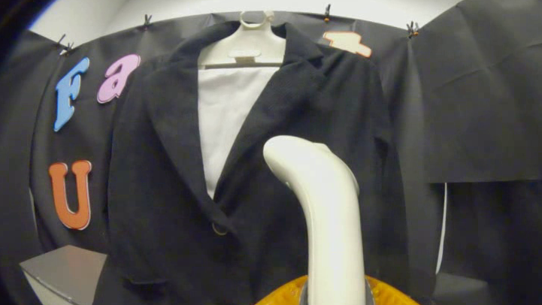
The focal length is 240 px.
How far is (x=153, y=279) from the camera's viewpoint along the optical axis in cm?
22.2

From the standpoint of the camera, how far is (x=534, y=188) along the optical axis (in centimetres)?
28.9

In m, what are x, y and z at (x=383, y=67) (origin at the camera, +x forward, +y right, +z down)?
(0.842, 0.420, -0.410)

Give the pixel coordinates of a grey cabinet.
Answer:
(71,282)

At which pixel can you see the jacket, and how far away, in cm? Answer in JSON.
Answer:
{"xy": [183, 221], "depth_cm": 24.1}

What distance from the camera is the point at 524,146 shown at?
315 mm

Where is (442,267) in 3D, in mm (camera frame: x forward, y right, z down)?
(621, 601, 480)

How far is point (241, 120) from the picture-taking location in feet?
0.94

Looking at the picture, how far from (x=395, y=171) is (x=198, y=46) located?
35.7 centimetres

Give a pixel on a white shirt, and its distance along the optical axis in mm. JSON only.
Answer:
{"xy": [228, 117], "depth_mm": 292}

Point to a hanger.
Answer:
(244, 44)

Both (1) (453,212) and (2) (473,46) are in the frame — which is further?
(1) (453,212)

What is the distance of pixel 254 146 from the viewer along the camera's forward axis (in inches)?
10.32

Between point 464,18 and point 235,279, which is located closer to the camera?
point 235,279

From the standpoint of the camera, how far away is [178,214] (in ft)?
0.80

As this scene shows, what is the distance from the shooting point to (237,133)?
26.7cm

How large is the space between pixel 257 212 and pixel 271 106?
0.13m

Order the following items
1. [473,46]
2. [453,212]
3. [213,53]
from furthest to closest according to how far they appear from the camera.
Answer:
[453,212] → [473,46] → [213,53]

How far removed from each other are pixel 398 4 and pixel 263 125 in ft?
4.05

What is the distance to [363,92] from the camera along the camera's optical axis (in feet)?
0.98

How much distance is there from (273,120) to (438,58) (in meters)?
0.78
